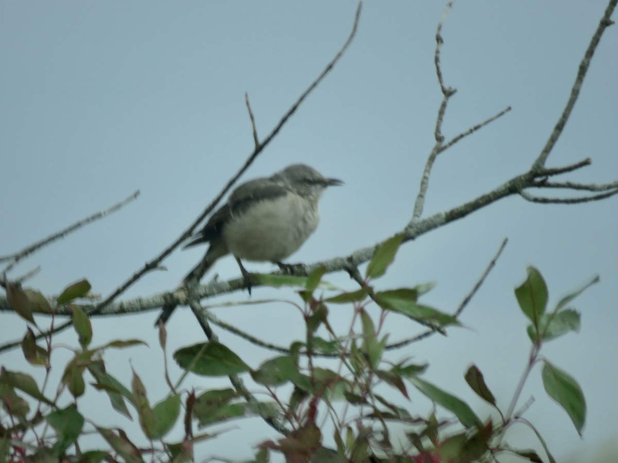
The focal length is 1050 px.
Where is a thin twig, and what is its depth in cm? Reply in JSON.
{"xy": [232, 377], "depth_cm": 101.6}
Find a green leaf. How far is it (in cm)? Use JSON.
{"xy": [412, 306], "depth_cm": 73.4}
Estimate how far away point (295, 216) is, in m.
1.489
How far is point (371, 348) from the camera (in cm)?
74.1
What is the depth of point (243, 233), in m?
1.466
